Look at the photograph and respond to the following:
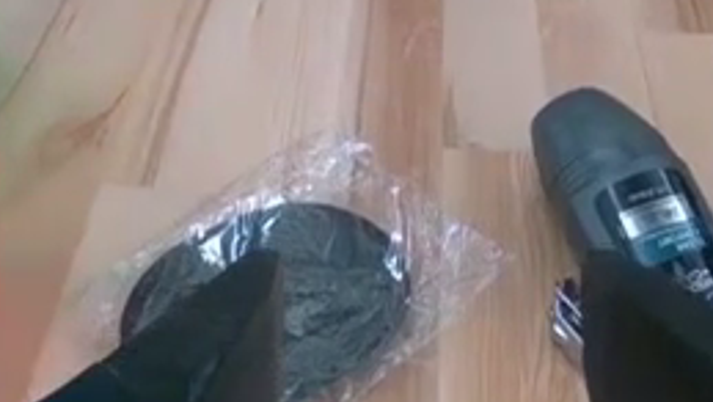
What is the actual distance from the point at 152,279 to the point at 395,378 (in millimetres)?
89

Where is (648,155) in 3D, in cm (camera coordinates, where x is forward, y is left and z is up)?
(29.5, -9.7, 1.5)

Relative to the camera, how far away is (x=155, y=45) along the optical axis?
15.99 inches

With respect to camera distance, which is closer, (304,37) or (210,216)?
(210,216)

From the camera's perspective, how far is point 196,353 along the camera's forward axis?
76 millimetres

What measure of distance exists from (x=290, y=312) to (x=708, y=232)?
13.8cm

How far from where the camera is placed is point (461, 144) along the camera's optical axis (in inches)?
14.16

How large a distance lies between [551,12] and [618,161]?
14.1cm

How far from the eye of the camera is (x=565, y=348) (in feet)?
0.956

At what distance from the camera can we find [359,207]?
0.335 m

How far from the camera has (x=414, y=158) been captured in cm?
35.6

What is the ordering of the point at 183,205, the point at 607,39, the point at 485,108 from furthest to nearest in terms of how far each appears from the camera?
the point at 607,39, the point at 485,108, the point at 183,205

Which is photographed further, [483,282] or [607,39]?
[607,39]

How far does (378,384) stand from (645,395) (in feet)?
0.678

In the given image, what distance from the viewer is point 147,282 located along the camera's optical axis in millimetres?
309

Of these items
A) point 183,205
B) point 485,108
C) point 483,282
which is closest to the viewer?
point 483,282

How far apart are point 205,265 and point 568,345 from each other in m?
0.124

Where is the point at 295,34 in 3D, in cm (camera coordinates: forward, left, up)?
(40.9, 2.8, 7.7)

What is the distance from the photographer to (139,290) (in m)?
0.307

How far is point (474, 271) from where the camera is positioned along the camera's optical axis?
12.50 inches

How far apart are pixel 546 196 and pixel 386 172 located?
0.065m

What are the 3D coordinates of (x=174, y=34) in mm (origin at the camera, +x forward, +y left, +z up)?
(411, 84, 78)

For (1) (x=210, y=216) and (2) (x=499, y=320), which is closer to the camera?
(2) (x=499, y=320)
